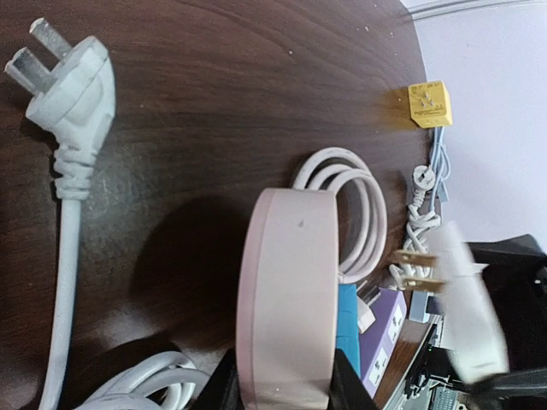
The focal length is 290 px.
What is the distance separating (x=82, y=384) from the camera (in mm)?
86

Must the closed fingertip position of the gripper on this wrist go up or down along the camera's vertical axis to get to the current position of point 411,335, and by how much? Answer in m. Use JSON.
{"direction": "down", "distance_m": 0.158}

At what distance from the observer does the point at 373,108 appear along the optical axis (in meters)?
0.288

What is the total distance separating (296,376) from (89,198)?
97mm

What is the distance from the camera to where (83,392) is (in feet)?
0.281

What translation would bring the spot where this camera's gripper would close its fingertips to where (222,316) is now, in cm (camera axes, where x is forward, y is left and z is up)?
(5.1, 3.2, -0.2)

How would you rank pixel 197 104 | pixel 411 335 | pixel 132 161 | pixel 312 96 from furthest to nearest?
pixel 411 335 > pixel 312 96 > pixel 197 104 > pixel 132 161

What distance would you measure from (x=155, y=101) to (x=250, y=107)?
2.36 inches

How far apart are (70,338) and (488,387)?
159mm

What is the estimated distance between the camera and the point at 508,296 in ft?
0.439

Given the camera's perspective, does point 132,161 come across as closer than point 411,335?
Yes

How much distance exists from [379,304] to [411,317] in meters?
0.185

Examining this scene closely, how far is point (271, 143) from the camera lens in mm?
172

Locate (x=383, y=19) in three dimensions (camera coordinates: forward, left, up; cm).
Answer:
(34.5, -15.3, 29.0)

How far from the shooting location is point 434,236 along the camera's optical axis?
0.107m

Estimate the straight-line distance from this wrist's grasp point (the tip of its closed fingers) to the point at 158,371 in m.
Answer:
0.058

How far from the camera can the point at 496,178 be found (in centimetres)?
52.2

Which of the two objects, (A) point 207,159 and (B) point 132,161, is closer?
(B) point 132,161

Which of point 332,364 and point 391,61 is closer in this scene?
point 332,364

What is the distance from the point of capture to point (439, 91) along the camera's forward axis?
14.38 inches

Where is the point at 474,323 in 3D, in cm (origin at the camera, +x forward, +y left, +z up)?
(7.0, -6.0, -3.4)

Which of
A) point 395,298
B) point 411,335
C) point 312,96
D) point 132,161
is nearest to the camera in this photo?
point 132,161

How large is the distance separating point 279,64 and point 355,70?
0.121 metres

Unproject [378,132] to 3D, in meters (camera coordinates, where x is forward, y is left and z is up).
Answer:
(0.296, -0.107, 0.088)

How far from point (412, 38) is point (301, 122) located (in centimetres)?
48.7

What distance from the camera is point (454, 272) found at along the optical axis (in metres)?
0.084

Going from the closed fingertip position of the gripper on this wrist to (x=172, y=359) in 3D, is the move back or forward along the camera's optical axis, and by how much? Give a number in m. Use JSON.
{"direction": "forward", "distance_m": 0.017}
